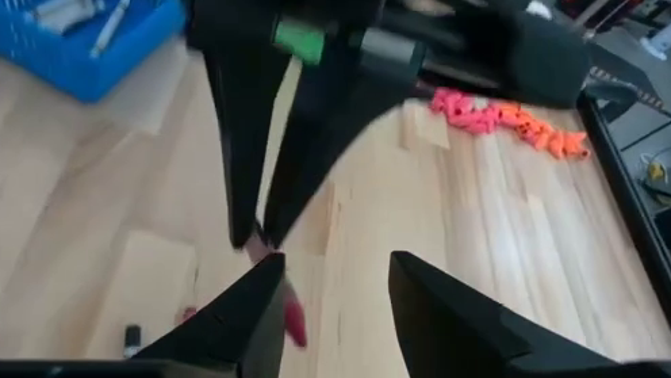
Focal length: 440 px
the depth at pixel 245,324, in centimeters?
6.8
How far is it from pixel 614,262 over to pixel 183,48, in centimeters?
48.6
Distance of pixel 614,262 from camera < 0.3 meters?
No.
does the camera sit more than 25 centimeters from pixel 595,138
Yes.
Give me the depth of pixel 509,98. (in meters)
0.155
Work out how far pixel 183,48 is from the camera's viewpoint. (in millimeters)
371
